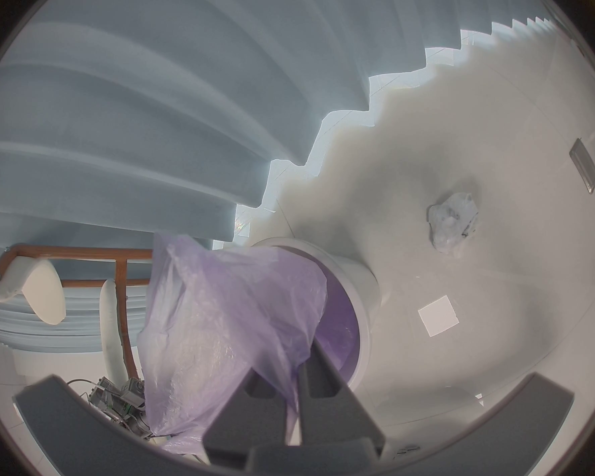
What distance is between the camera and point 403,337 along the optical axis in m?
0.300

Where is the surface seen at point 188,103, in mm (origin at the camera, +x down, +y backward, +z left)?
(-281, -265, 223)

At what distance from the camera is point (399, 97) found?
0.338 metres

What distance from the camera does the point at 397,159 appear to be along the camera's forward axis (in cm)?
34.4

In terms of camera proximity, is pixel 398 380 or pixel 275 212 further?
pixel 275 212

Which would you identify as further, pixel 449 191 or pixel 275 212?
pixel 275 212

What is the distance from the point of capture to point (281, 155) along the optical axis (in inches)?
17.06

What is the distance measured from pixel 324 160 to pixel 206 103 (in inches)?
12.59

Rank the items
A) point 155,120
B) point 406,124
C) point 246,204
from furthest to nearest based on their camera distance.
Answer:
point 246,204, point 406,124, point 155,120

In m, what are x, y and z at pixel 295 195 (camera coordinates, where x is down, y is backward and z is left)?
(-0.123, -0.497, 0.004)

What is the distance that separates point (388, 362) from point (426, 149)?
18.95 inches

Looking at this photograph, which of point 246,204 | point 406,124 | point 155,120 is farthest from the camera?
point 246,204

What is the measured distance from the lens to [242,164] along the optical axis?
1.450 ft

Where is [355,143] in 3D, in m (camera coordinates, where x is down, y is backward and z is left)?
(-0.246, -0.405, -0.151)

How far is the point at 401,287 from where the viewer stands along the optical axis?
1.048 feet

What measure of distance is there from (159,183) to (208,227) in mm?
199

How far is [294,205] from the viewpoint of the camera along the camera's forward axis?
49.7 centimetres

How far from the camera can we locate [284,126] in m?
0.349

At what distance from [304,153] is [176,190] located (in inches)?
14.66

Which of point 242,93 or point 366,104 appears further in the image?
point 366,104

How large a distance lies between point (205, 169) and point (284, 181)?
0.240 metres

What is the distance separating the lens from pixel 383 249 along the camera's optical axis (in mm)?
351

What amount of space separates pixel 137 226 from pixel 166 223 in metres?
0.081
